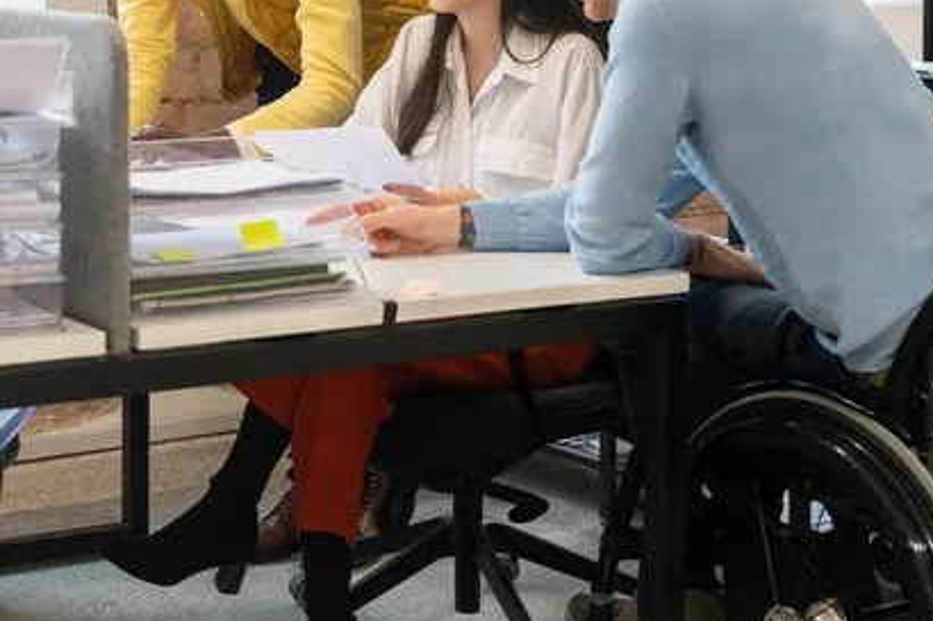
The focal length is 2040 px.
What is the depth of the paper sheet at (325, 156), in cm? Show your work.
Opposite edges: (252, 138), (416, 174)
Actual size ~ 20.1 cm
Size in pixels = sqrt((416 - 252)**2 + (174 - 138)**2) = 168 px
Depth = focal length * actual size / size in pixels = 2040 * 20.1 / 168 = 244.1 cm
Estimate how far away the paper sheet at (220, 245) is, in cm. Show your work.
Opposite edges: (130, 244), (331, 239)
Actual size ~ 19.3 cm
Size in pixels = sqrt((331 - 130)**2 + (244 - 239)**2) = 201 px
Depth = focal length * actual size / size in pixels = 2040 * 19.3 / 201 = 195.9 cm
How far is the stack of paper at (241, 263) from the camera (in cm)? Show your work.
Opposite edges: (130, 273), (353, 245)
Actual size ~ 21.5 cm
Size in pixels = sqrt((353 - 130)**2 + (273 - 245)**2) = 225 px
Depth = focal length * actual size / size in pixels = 2040 * 21.5 / 225 = 194.9 cm
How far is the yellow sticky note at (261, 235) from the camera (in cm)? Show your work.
Opposite edges: (238, 235), (283, 235)
Actual size ~ 4.4 cm
Size in pixels = 283 - 238 = 45 px
Depth = focal length * actual size / size in pixels = 2040 * 4.4 / 45 = 199.5 cm
